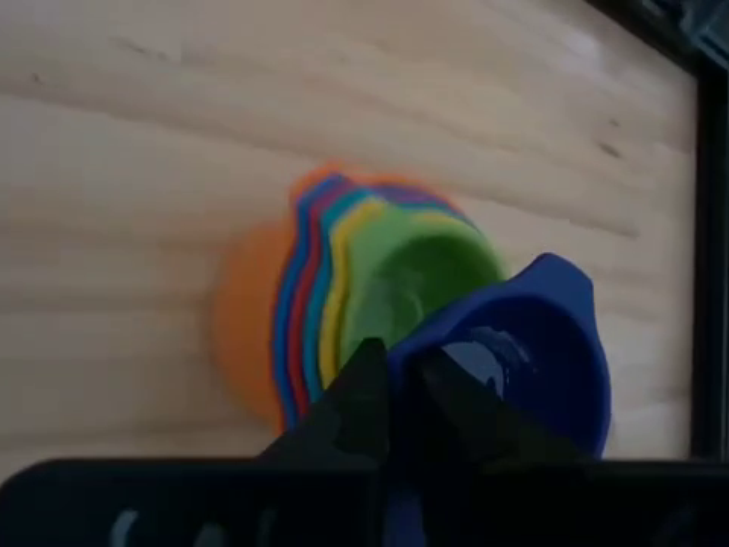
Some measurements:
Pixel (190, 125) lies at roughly 15.6 centimetres from the camera.
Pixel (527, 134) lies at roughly 26.1 centimetres from the camera.
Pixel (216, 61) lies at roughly 16.1 centimetres from the camera.
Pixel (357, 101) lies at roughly 19.5 centimetres from the camera.
